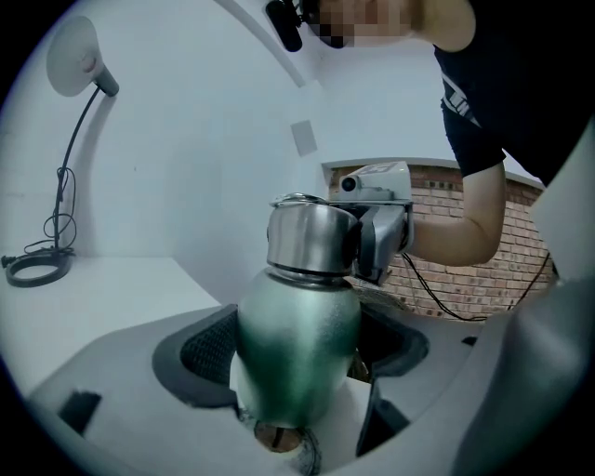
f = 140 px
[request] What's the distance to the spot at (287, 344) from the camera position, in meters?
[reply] The camera is 0.060 meters from the spot at (287, 344).
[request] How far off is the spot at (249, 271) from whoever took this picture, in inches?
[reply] Looks like 24.9 inches.
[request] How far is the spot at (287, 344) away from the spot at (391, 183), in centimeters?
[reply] Roughly 17.9 centimeters.
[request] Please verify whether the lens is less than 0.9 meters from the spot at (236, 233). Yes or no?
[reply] yes
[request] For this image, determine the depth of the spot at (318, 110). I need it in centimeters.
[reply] Somewhere near 82.6 centimeters.
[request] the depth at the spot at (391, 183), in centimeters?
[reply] It's 13.6 centimeters away.
